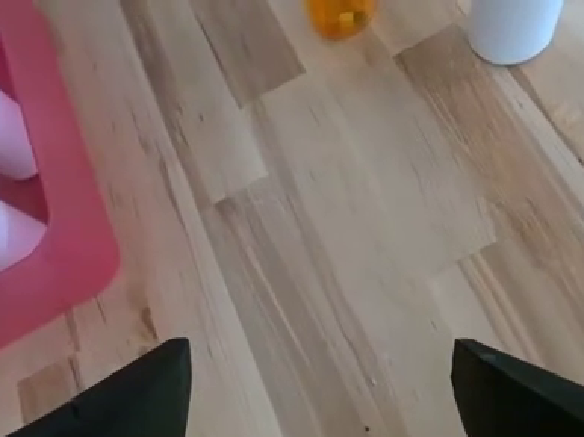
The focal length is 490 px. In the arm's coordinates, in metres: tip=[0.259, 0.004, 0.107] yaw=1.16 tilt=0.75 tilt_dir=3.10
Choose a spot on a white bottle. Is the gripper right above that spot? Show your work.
White bottle: at (510, 23)
Where the gripper would land: (392, 398)
Gap right in the image ≈ 0.068 m
Gap up in the image ≈ 0.162 m
Image right, in the arm's axes = (cos(yaw), sin(yaw)) = (cos(1.16), sin(1.16)) = (0.399, 0.917)
Image up, in the arm's axes = (-sin(yaw), cos(yaw)) = (-0.917, 0.399)
Move = gap right * image right + gap up * image up = 0.068 * (0.399, 0.917) + 0.162 * (-0.917, 0.399) = (-0.121, 0.127) m
Target = tip + move = (0.259, 0.004) + (-0.121, 0.127) = (0.138, 0.131) m
Length of the move = sqrt((-0.121)^2 + 0.127^2) = 0.175 m
Lined up (within 0.02 m)? 0.175 >= 0.02, so no
